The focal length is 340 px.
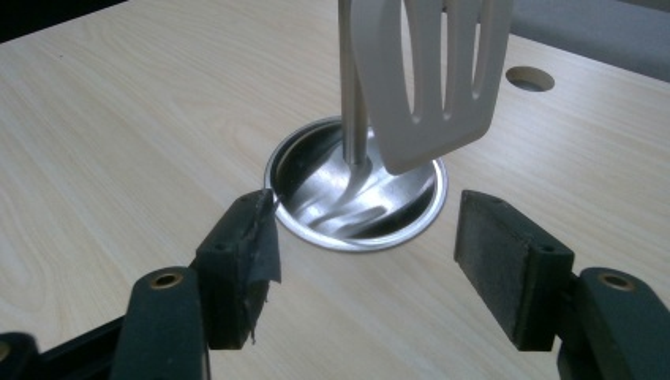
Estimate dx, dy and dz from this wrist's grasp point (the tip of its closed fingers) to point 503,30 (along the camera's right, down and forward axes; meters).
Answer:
(0.057, -0.069, 0.022)

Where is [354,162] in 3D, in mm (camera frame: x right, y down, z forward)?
(16, -21, 270)

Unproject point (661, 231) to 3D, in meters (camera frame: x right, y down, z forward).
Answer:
(0.237, 0.031, 0.247)

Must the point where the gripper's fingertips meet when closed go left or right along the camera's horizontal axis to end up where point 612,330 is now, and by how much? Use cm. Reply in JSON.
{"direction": "right", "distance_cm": 3.4}

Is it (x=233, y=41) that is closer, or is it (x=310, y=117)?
(x=310, y=117)

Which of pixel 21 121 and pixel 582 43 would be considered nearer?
pixel 21 121

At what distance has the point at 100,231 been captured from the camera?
0.255 m

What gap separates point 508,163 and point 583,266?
3.87 inches

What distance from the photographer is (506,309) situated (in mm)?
76

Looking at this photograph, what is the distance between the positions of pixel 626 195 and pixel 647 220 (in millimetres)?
24

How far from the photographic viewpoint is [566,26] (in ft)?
6.009

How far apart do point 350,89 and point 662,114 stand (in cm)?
32.4

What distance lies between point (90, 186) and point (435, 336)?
0.289 metres

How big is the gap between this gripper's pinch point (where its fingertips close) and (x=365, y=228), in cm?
13.9

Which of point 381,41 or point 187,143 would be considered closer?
point 381,41

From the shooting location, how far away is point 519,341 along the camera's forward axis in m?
0.073

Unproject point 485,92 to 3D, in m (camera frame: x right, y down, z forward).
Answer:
(0.064, -0.041, 0.145)

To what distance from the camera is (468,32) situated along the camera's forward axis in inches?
4.93

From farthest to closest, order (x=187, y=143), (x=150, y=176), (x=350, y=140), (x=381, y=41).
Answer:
1. (x=187, y=143)
2. (x=150, y=176)
3. (x=350, y=140)
4. (x=381, y=41)

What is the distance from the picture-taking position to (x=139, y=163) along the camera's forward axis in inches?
11.76

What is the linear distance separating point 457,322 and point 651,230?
0.552 ft

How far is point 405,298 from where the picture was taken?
22.0 centimetres

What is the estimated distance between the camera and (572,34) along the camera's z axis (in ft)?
5.827

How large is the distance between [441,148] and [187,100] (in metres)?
0.295

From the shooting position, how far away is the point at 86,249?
24.5cm

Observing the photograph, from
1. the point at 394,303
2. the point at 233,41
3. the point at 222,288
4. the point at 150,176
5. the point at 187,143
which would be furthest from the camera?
the point at 233,41

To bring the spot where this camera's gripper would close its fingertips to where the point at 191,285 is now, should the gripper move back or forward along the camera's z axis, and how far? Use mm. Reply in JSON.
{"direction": "back", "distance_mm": 49}
